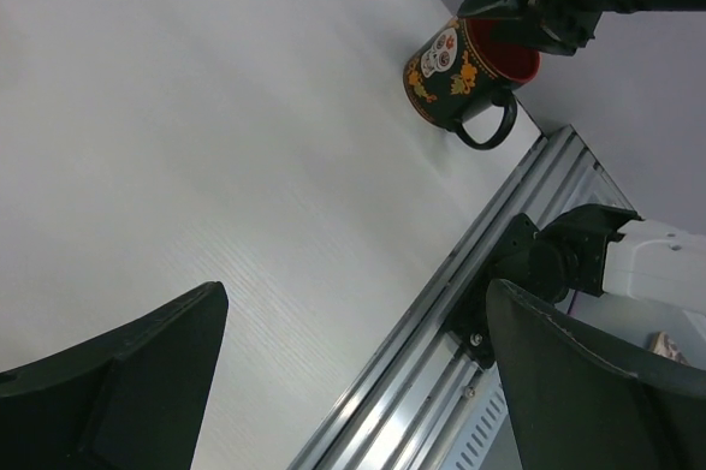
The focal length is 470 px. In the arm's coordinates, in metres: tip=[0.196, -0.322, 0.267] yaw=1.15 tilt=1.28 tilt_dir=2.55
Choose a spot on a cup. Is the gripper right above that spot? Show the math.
Cup: at (461, 75)
Where the gripper would land: (193, 361)
Offset right in the picture: about 0.216 m
Offset up in the picture: about 0.288 m
Picture right, in the arm's axes = (cos(yaw), sin(yaw)) = (cos(1.15), sin(1.15)) = (0.408, 0.913)
Picture up, in the arm's axes = (-sin(yaw), cos(yaw)) = (-0.913, 0.408)
Move = offset right * picture right + offset up * picture up = 0.216 * (0.408, 0.913) + 0.288 * (-0.913, 0.408) = (-0.175, 0.315) m
Target = tip + move = (0.196, -0.322) + (-0.175, 0.315) = (0.021, -0.007) m
Length of the move = sqrt((-0.175)^2 + 0.315^2) = 0.360 m
Lined up (within 0.02 m)? 0.360 >= 0.02, so no
